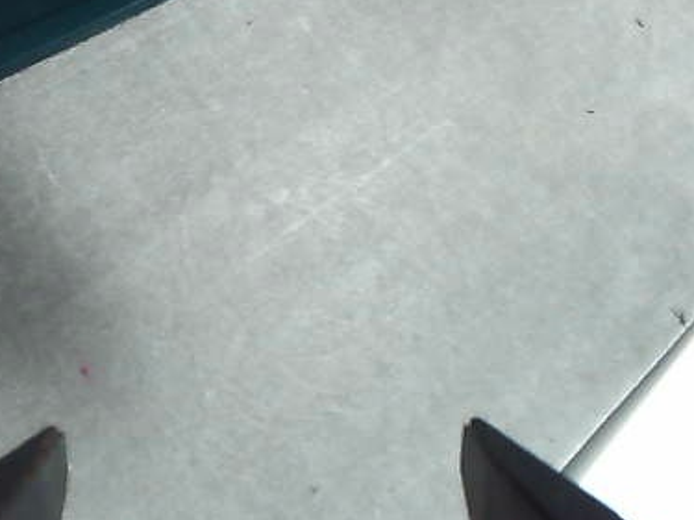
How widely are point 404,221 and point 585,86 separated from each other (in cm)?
13.9

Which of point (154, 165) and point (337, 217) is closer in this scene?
point (154, 165)

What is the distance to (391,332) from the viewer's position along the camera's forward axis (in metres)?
0.340

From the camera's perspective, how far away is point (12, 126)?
0.290m

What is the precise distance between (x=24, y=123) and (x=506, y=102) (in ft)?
0.727

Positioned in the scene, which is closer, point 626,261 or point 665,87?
point 626,261

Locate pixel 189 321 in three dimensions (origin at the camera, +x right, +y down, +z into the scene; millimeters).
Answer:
(-57, 22, 301)

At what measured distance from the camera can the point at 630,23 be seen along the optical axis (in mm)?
461

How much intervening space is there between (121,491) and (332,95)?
0.600ft

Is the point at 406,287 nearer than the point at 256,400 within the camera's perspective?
No

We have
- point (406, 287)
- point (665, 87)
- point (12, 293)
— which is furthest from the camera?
point (665, 87)

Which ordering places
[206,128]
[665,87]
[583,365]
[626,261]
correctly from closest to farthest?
1. [206,128]
2. [583,365]
3. [626,261]
4. [665,87]

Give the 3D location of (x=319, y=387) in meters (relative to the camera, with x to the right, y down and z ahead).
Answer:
(-0.011, 0.048, 0.318)

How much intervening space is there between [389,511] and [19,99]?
20.4 centimetres

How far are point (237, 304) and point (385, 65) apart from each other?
13.5 cm

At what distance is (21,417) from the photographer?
0.266 metres

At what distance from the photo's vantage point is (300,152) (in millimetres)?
343

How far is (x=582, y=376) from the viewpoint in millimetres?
378

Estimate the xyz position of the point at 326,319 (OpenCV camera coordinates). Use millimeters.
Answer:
(-8, 23, 328)

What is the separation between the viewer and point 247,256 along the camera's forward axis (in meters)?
0.319

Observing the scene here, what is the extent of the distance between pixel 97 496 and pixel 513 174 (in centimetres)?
23.1

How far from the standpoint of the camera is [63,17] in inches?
12.12

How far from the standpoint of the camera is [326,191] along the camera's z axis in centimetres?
34.4
